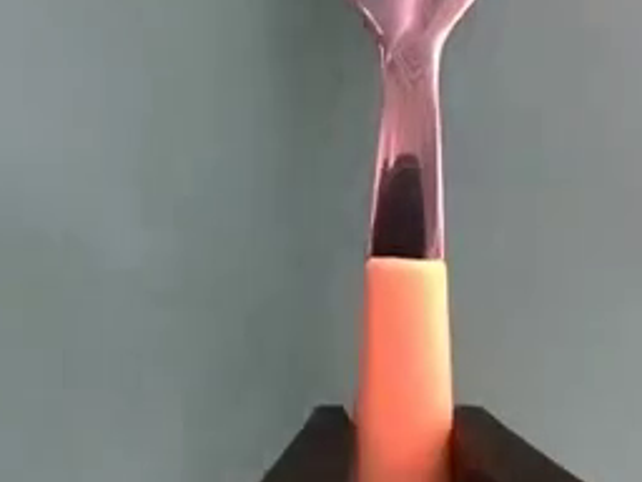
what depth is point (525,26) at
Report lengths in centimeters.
13 centimeters

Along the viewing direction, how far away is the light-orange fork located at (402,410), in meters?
0.10 meters

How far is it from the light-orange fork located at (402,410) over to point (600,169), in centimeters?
6 centimeters

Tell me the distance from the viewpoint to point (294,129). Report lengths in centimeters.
13 centimeters

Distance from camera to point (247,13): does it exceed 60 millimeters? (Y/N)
Y

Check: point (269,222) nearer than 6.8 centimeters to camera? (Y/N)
N

